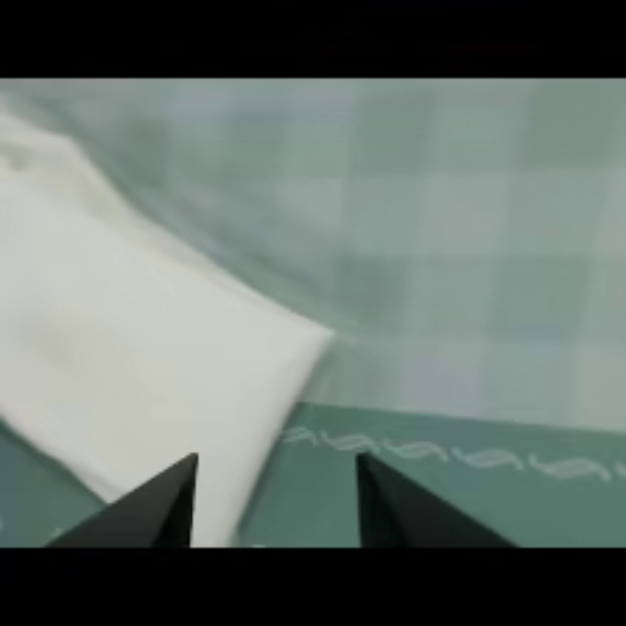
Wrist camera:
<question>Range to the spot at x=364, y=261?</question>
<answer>Around 32.4 cm</answer>
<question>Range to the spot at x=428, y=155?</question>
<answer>Around 30.5 cm</answer>
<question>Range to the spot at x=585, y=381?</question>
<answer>Around 27.7 cm</answer>
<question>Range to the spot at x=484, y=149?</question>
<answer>Around 29.2 cm</answer>
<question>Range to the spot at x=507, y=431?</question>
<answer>Around 29.8 cm</answer>
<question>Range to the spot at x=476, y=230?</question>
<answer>Around 29.4 cm</answer>
